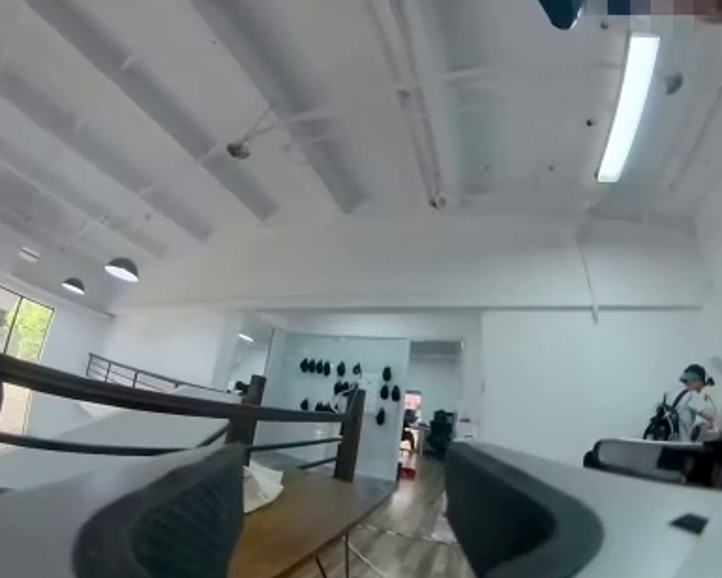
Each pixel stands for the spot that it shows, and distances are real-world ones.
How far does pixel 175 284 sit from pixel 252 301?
218.1 cm

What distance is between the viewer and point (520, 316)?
98.70 inches

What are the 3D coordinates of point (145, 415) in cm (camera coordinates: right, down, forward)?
(-196.3, 113.1, 202.7)

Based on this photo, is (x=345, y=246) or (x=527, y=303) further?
(x=345, y=246)

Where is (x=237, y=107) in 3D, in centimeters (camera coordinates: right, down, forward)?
(-129.5, -195.7, 261.2)

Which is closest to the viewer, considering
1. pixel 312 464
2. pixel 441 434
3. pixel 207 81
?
pixel 312 464

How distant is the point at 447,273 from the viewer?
9.589ft

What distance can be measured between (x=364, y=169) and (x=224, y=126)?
1.718 m

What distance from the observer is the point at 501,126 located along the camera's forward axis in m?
2.304

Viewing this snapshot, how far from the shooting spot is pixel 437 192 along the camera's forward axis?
3.033m

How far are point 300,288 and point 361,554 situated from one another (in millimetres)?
2894

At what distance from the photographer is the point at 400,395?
446.0 cm

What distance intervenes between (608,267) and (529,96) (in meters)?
1.785

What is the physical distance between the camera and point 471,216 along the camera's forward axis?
312.0 centimetres

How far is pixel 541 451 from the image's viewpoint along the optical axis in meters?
1.958

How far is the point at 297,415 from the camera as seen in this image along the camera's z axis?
172.4cm

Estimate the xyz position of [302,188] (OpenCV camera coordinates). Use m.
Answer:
(-0.776, -1.366, 3.688)

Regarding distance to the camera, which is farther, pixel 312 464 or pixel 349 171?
pixel 349 171

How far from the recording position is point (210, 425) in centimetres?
269.9

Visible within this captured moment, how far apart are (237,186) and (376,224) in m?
2.013

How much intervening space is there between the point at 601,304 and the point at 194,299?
5504 mm

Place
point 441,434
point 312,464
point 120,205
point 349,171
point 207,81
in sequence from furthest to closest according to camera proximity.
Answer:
point 441,434
point 120,205
point 349,171
point 207,81
point 312,464

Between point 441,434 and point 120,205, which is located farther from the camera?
point 441,434
